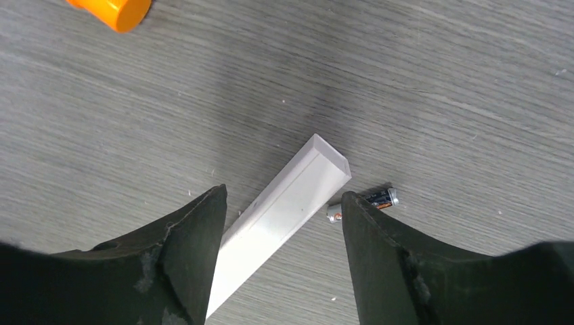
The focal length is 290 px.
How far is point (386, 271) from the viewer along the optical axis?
8.3 cm

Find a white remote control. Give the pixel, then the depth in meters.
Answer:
[284,210], 0.155 meters

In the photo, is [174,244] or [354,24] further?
[354,24]

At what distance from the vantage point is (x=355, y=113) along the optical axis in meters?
0.162

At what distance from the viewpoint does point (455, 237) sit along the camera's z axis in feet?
0.608

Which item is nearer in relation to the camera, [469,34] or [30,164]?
[469,34]

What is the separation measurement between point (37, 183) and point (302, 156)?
0.186 metres

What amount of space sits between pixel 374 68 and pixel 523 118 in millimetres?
85

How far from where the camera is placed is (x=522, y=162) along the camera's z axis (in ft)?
0.537

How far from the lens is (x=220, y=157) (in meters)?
0.179

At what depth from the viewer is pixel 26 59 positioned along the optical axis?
167mm

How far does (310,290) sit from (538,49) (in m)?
0.195

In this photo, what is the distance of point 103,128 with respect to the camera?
178 mm

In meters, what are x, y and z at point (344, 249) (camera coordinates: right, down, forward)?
(0.037, 0.058, 0.196)

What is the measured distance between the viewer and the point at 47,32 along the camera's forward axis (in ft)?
0.525

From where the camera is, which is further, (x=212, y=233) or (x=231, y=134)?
(x=231, y=134)

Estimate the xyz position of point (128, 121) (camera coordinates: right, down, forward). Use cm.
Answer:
(-9.6, -2.5, 17.5)

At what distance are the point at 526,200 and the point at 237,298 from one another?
203mm

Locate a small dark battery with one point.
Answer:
(373,200)
